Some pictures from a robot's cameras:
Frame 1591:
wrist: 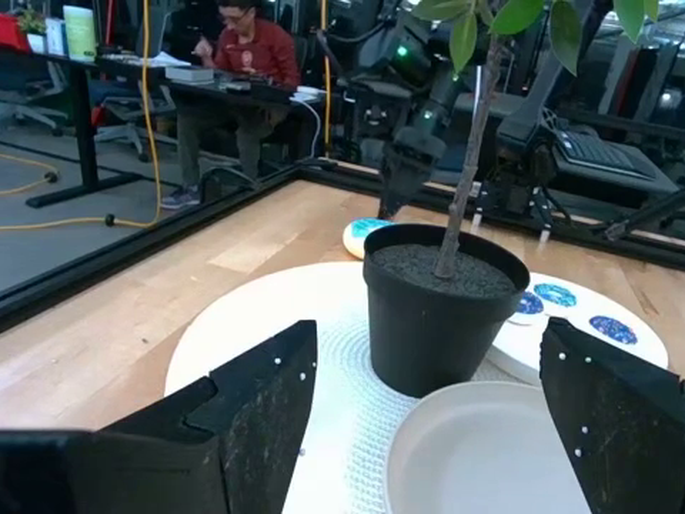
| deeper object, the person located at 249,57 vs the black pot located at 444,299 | The person |
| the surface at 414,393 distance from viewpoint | 33.5 cm |
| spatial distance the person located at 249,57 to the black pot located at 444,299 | 216.3 cm |
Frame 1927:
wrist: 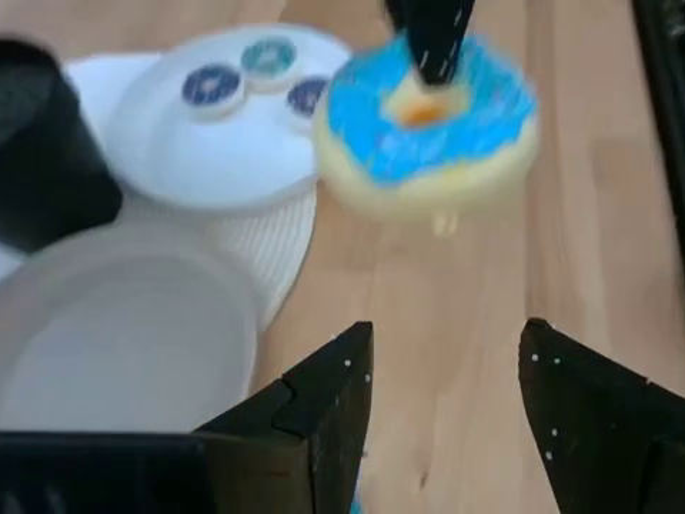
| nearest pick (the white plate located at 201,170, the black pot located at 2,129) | The black pot |
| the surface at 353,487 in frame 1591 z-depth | 26.5 cm |
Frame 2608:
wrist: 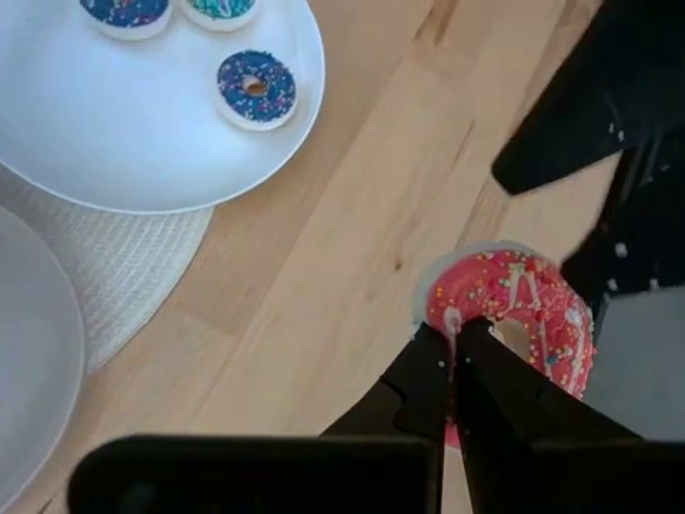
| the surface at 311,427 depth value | 27.1 cm |
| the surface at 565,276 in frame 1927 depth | 27.3 cm |
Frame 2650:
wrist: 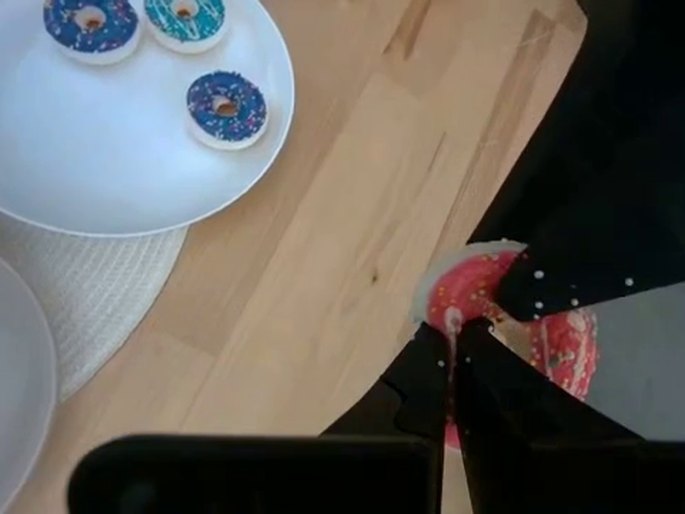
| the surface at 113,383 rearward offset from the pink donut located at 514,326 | 16.1 cm |
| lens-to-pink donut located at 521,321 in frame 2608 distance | 10.1 cm |
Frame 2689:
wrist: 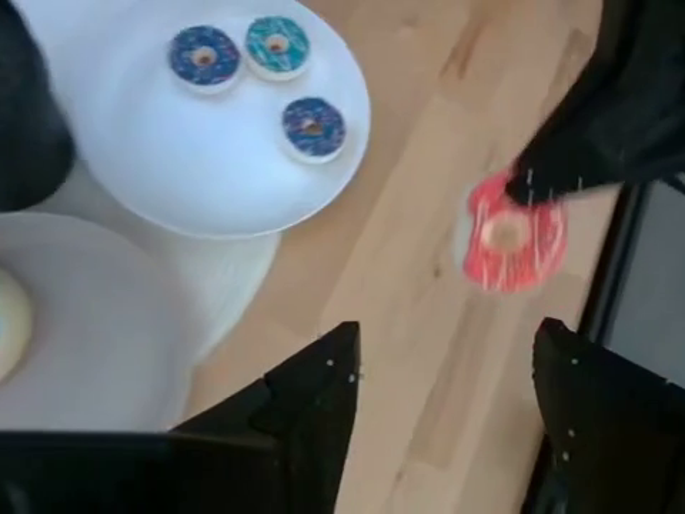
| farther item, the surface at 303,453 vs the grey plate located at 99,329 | The grey plate located at 99,329 |
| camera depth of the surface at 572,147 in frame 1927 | 32.6 cm |
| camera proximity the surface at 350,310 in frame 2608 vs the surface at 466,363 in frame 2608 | The surface at 466,363 in frame 2608 |
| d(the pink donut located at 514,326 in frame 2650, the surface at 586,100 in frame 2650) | 5.2 cm |
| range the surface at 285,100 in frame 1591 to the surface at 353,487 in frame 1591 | 187.7 cm |
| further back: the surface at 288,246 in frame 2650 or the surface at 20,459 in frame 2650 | The surface at 288,246 in frame 2650 |
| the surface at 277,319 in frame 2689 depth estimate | 32.4 cm |
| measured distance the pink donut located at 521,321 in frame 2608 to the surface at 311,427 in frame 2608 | 19.8 cm |
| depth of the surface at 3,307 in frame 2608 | 25.3 cm |
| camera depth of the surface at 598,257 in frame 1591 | 65.4 cm |
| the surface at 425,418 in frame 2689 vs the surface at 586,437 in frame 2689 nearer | The surface at 586,437 in frame 2689 |
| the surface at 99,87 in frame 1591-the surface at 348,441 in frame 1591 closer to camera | The surface at 348,441 in frame 1591 |
